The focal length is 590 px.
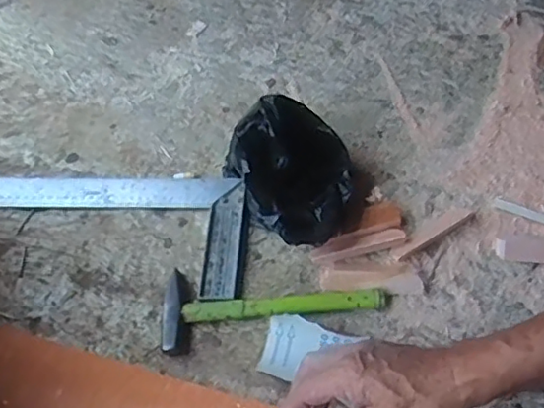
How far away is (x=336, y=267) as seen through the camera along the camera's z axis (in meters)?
0.673

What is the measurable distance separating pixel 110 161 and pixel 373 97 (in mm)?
349

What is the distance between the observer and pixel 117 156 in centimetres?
78.0

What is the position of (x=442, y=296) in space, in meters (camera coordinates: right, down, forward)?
(0.191, 0.103, 0.640)

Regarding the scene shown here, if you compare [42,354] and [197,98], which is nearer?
[42,354]

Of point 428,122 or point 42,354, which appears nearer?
point 42,354

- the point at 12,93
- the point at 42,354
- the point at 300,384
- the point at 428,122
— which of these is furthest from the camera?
the point at 12,93

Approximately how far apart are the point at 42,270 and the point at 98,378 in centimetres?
16.6

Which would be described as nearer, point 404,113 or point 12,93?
point 404,113

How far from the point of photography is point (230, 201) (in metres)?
0.717

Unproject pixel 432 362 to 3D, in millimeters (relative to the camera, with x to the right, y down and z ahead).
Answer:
(117, 116, 420)

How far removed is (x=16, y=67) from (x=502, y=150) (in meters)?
0.669

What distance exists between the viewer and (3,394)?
613mm

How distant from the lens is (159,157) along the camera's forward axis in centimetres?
77.2

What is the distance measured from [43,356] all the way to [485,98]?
23.98 inches

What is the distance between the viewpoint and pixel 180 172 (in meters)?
0.756

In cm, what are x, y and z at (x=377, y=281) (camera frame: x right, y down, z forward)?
(11.9, 8.7, 64.9)

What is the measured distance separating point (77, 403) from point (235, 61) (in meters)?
0.478

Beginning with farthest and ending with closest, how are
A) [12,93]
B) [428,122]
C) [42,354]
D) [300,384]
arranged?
1. [12,93]
2. [428,122]
3. [42,354]
4. [300,384]

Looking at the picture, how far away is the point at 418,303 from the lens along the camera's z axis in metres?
0.641

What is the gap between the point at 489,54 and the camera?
0.802 metres

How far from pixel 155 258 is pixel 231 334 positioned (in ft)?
0.427

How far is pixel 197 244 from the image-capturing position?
2.313 feet
